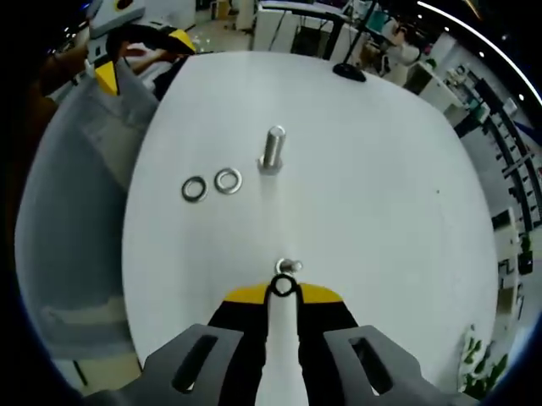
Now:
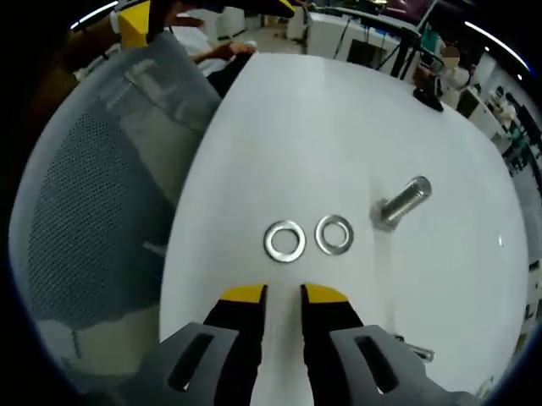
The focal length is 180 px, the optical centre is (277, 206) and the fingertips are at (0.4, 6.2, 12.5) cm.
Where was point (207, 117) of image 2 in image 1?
[147, 121]
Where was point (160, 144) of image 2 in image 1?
[116, 145]
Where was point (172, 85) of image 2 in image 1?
[122, 97]
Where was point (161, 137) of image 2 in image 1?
[117, 139]
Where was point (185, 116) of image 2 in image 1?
[136, 118]
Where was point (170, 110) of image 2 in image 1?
[122, 117]
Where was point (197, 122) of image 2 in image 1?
[143, 124]
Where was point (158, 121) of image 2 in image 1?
[114, 127]
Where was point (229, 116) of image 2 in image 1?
[165, 119]
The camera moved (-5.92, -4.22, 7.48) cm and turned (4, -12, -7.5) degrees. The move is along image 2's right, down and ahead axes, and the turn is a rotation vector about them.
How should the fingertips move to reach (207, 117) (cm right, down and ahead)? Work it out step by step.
Match in image 1: (147, 121)
Lens distortion: too large to triangulate
Estimated depth ≈ 23.9 cm
Right of the camera ≈ -10.9 cm
Down from the camera ≈ -13.9 cm
Offset = (right, down, depth) − fingertips = (-10.9, -13.9, 23.9) − (0.4, 6.2, 12.5) = (-11.3, -20.1, 11.4) cm
Between the fingers? no
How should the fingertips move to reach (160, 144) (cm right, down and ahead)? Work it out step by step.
Match in image 1: (116, 145)
Lens distortion: too large to triangulate
Estimated depth ≈ 17.7 cm
Right of the camera ≈ -14.3 cm
Down from the camera ≈ -7.6 cm
Offset = (right, down, depth) − fingertips = (-14.3, -7.6, 17.7) − (0.4, 6.2, 12.5) = (-14.7, -13.8, 5.2) cm
Between the fingers? no
